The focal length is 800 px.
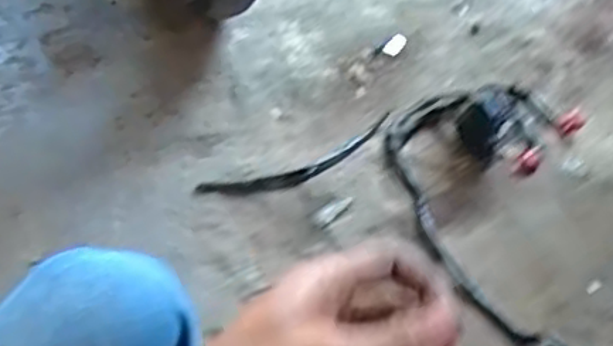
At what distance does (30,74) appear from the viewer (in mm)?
1104

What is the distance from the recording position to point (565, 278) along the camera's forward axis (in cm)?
90.1

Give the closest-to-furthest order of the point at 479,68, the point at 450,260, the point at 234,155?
1. the point at 450,260
2. the point at 234,155
3. the point at 479,68

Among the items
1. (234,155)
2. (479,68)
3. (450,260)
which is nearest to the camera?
(450,260)

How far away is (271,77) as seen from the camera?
1.109m

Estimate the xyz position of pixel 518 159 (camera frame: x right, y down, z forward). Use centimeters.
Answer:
(26.8, -1.7, 101.2)

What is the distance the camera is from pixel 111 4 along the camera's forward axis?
1.182 metres

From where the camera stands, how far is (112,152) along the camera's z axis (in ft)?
3.261

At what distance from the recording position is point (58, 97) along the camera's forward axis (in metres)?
1.068

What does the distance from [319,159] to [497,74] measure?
292 millimetres

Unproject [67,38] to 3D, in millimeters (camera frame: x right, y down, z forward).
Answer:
(-344, -192, 1139)

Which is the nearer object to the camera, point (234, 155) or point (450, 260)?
point (450, 260)

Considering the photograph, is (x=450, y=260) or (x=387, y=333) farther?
(x=450, y=260)

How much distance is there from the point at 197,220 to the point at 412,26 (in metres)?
0.468

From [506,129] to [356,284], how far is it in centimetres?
71.4

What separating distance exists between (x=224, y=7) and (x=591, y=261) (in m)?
0.551

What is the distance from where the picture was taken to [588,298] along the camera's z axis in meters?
0.887

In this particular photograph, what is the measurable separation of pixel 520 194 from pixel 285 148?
0.987 ft

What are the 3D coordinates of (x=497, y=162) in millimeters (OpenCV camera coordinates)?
(243, -14, 1018)

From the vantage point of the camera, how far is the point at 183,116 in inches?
40.73

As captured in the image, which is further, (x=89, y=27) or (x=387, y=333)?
(x=89, y=27)

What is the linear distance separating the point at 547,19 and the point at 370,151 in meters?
0.372

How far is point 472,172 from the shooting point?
3.283ft
